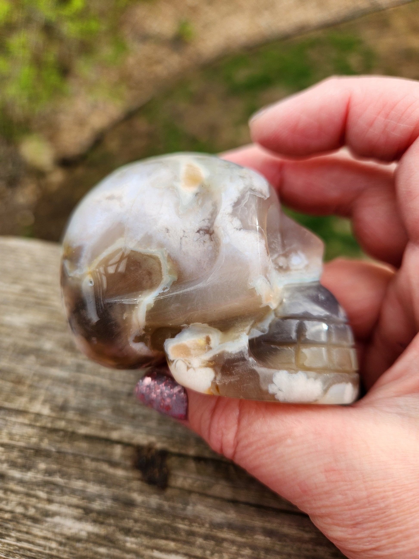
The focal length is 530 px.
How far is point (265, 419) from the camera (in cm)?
11.6
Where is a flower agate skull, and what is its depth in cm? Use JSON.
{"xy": [204, 285], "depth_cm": 11.7}
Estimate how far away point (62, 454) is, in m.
0.132
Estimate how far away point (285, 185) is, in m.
0.166
